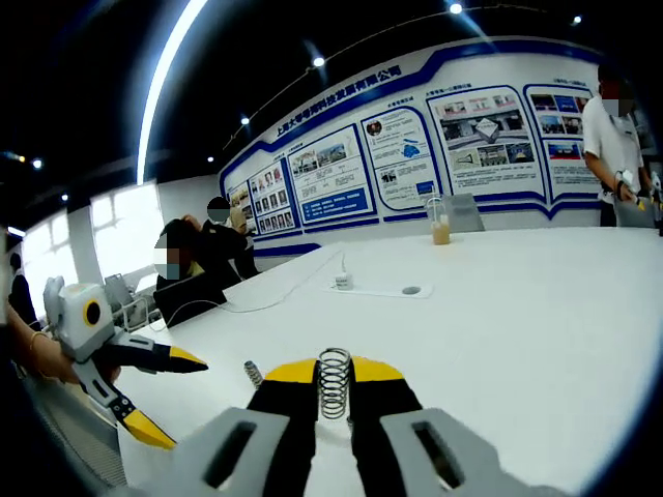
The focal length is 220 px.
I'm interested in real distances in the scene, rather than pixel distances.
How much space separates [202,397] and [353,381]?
0.28m

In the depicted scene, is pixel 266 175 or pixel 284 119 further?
pixel 266 175

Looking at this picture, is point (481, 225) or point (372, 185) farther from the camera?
point (372, 185)

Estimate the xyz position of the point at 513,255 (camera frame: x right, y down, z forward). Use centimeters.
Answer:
(49.9, -0.2, 46.2)

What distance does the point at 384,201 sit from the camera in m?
2.25

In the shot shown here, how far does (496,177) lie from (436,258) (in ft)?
5.21

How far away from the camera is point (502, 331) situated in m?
0.23

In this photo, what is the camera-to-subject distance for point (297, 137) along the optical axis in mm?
2632

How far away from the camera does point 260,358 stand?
31.4 cm

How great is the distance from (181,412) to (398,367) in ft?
1.00

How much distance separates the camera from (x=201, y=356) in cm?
33.0

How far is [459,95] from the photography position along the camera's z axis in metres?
1.35

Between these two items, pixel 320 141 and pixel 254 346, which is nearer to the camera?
pixel 254 346

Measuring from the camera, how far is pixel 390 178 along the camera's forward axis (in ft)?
6.95

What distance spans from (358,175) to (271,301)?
2.08 meters

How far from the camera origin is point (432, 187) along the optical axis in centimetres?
188.7

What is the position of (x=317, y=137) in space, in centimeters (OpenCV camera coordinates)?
(-22.6, -150.2, 245.6)

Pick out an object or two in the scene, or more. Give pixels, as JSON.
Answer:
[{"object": "spring", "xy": [334, 382]}]
